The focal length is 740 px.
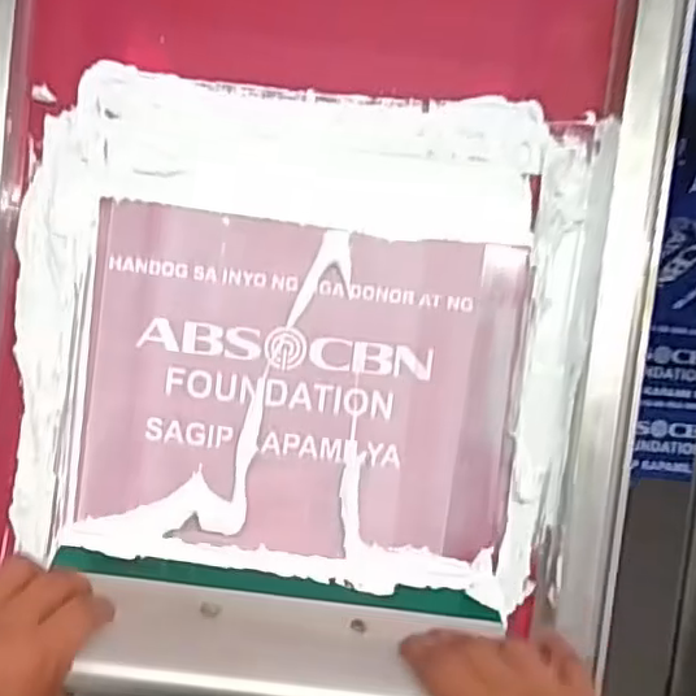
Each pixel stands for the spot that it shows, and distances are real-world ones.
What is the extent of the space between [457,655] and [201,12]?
448 millimetres

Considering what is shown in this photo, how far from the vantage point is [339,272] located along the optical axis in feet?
1.760

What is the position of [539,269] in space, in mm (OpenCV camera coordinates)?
(129, -49, 557)

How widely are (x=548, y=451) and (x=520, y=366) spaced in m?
0.063

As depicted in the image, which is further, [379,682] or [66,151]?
[66,151]

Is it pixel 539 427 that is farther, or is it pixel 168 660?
pixel 539 427

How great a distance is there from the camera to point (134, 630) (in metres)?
0.429

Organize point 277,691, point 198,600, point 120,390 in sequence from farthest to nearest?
point 120,390 > point 198,600 > point 277,691

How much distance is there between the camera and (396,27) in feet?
1.840

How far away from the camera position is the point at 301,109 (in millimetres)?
541

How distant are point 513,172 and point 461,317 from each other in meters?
0.104

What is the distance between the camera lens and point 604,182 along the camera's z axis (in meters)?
0.556

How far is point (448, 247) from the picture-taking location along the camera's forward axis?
0.552 m

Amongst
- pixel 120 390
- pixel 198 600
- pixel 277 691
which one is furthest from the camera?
pixel 120 390

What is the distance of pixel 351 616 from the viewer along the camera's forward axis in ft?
1.564

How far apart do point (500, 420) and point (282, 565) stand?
0.187 meters

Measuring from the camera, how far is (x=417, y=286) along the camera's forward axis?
1.794 ft

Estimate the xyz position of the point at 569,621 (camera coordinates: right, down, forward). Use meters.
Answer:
(0.151, 0.192, 0.518)

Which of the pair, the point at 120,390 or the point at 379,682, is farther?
the point at 120,390

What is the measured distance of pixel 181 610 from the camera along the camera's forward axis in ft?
1.465

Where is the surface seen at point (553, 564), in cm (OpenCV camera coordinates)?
(14.5, 15.8, 54.1)

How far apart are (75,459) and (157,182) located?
0.200 metres

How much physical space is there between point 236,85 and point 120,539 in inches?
12.78
